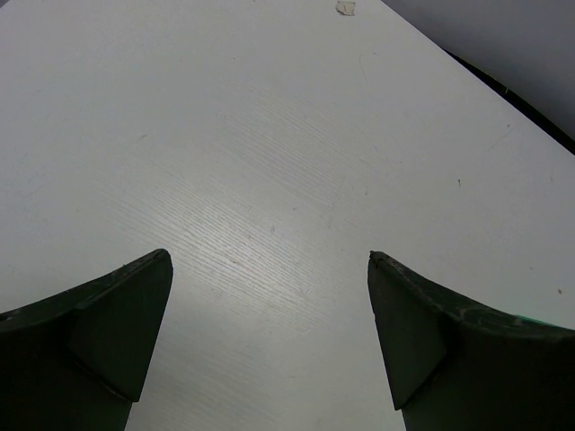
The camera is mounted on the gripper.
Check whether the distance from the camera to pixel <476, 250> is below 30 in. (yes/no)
Yes.

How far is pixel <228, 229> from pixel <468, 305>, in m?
0.275

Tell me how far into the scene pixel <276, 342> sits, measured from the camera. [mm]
336

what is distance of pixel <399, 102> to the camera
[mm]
443

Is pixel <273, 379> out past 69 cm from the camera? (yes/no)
No.

